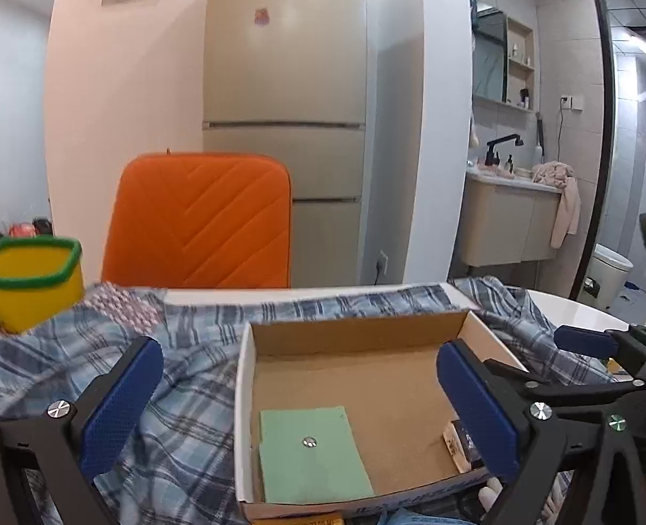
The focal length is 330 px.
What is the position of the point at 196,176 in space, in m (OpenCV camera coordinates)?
(-0.203, -0.137, 0.485)

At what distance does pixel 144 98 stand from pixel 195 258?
3.839ft

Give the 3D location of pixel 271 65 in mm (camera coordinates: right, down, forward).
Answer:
(-148, -599, 854)

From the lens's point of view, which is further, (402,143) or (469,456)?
(402,143)

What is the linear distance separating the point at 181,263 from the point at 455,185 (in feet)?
3.69

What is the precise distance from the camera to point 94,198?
4.277 ft

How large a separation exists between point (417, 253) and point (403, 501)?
48.45 inches

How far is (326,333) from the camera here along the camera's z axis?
0.32m

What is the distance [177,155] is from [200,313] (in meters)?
0.30

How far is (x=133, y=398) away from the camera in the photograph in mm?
82

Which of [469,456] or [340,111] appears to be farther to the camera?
[340,111]

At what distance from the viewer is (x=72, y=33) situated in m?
0.92

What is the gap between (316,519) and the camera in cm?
14.7

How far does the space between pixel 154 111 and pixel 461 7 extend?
1424 millimetres

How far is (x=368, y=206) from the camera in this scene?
168.1 cm

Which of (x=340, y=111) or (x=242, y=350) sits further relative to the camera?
(x=340, y=111)

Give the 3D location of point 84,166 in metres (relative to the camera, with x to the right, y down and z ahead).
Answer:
(-1.152, -0.458, 1.226)

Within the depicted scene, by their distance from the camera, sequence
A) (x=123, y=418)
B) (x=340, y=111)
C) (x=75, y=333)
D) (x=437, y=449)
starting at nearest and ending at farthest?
1. (x=123, y=418)
2. (x=437, y=449)
3. (x=75, y=333)
4. (x=340, y=111)

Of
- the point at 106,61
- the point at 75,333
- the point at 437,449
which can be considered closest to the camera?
the point at 437,449

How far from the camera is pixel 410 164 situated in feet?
4.07

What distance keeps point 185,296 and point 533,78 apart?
89.69 inches

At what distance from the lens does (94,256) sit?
1.42 metres

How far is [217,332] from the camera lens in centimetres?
33.9
